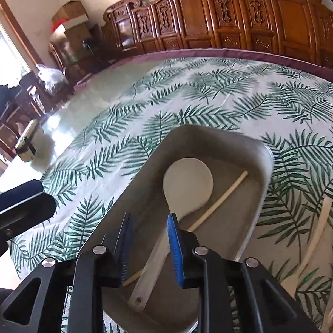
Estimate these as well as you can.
farther one between the metal tray seen at [264, 172] and the small box seen at [26, 145]:
The small box
farther one between the spot at pixel [93, 94] and the spot at pixel [245, 189]:
The spot at pixel [93, 94]
farther one between the single chopstick seen at [222, 198] and the spot at pixel [65, 58]:
The spot at pixel [65, 58]
farther one between the white rice paddle seen at [187, 183] and the spot at pixel [109, 147]:
The spot at pixel [109, 147]
farther one between the spot at pixel [73, 246] and the spot at pixel [54, 85]:
The spot at pixel [54, 85]
the small box seen at [26, 145] → the metal tray seen at [264, 172] length:
583 millimetres
